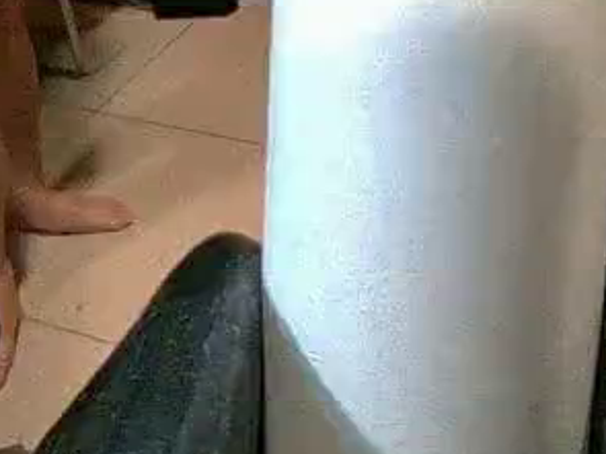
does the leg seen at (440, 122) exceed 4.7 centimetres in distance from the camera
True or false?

True.

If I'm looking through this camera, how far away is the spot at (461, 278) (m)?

0.076 metres.

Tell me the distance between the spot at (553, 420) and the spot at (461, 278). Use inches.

0.8 inches.

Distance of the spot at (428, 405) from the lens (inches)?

3.1 inches.

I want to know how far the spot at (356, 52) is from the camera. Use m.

0.077 metres.

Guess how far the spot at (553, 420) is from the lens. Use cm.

8.2 centimetres.

